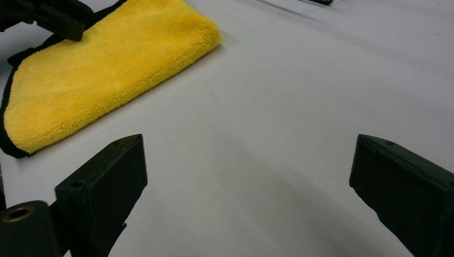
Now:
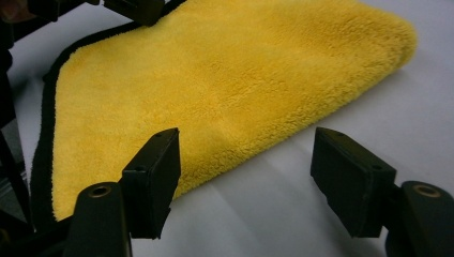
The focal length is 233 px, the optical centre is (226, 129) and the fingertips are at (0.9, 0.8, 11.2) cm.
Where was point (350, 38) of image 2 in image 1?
[187, 30]
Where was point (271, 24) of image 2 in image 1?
[150, 26]
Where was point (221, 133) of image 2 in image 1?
[114, 89]
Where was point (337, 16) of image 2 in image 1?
[180, 19]
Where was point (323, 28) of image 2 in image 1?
[174, 26]
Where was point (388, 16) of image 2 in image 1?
[200, 17]
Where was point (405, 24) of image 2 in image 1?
[208, 21]
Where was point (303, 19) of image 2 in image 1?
[165, 22]
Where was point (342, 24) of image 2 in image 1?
[182, 23]
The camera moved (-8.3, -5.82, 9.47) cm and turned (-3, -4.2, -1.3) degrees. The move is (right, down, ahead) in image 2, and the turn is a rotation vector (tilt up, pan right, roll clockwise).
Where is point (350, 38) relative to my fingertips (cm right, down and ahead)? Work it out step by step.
Match in image 1: (187, 30)
Lens distortion: small
Without the rotation = (187, 30) rotated by (3, 4.2, 1.3) degrees = (206, 16)
Parallax in x = 206 − 350 = -144 px
Pixels from centre = 206 − 226 = -20 px
Depth = (focal length × move right − pixels from centre × move ahead) ÷ parallax = (233 × (-8.3) − (-20) × 9.47) ÷ (-144) = (-1933.9 − (-189.4)) ÷ (-144) = -1744.5 ÷ (-144) = 12.1 cm
Right of the camera = (x − centre x) × depth ÷ focal length = (350 − 226) × 12.1 ÷ 233 = 6.4 cm
Down from the camera = (y − centre y) × depth ÷ focal length = (38 − 129) × 12.1 ÷ 233 = -4.7 cm
From the fingertips = (right, down, depth) − fingertips = (6.4, -4.7, 12.1) − (0.9, 0.8, 11.2) = (5.5, -5.5, 0.9) cm
Would closing now pinch that exact spot? no
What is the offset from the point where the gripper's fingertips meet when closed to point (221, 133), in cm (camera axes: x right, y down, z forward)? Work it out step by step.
Match in image 1: (114, 89)
Lens distortion: small
Without the rotation = (114, 89) rotated by (3, 4.2, 1.3) degrees = (134, 75)
Parallax in x = 134 − 221 = -87 px
Pixels from centre = 134 − 226 = -92 px
Depth = (focal length × move right − pixels from centre × move ahead) ÷ parallax = (233 × (-8.3) − (-92) × 9.47) ÷ (-87) = (-1933.9 − (-871.24)) ÷ (-87) = -1062.66 ÷ (-87) = 12.2 cm
Right of the camera = (x − centre x) × depth ÷ focal length = (221 − 226) × 12.2 ÷ 233 = -0.3 cm
Down from the camera = (y − centre y) × depth ÷ focal length = (133 − 129) × 12.2 ÷ 233 = 0.2 cm
From the fingertips = (right, down, depth) − fingertips = (-0.3, 0.2, 12.2) − (0.9, 0.8, 11.2) = (-1.2, -0.6, 1.0) cm
Would closing now pinch that exact spot? maybe
